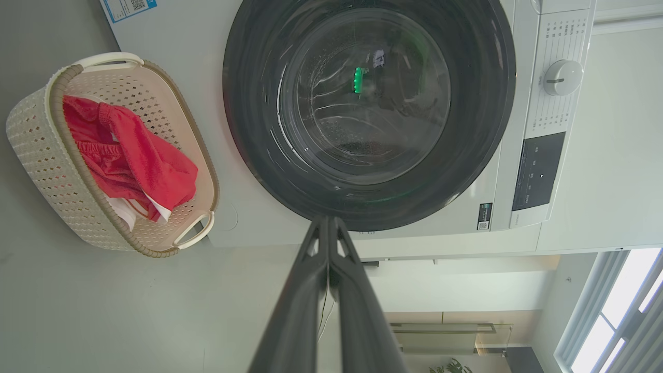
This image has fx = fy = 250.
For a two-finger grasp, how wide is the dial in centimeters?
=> Approximately 5.6 cm
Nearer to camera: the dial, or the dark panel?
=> The dial
